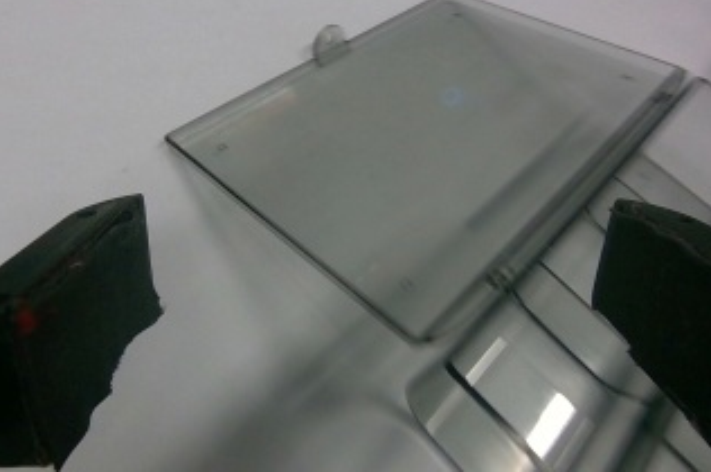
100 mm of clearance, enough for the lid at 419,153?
No.
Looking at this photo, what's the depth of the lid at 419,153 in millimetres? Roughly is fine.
213 mm.
